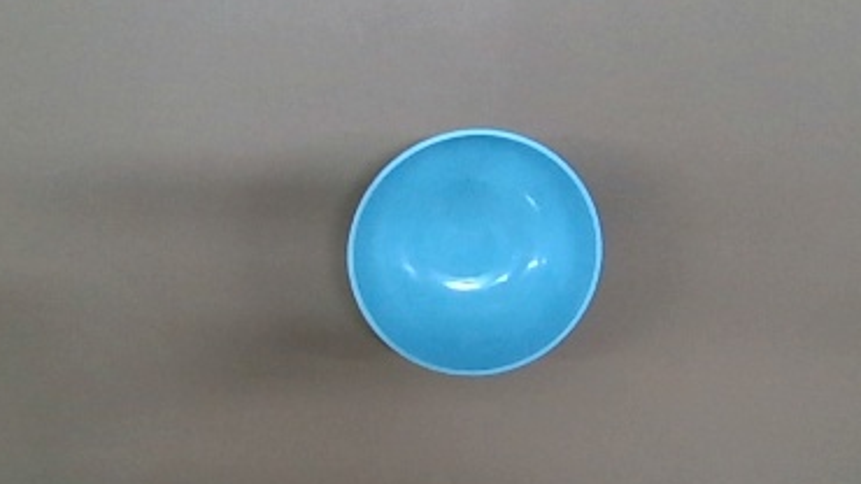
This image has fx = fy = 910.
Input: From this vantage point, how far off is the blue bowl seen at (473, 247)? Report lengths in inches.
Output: I'd estimate 20.5 in.
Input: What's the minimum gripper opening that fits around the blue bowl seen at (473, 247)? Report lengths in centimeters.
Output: About 13.7 cm.
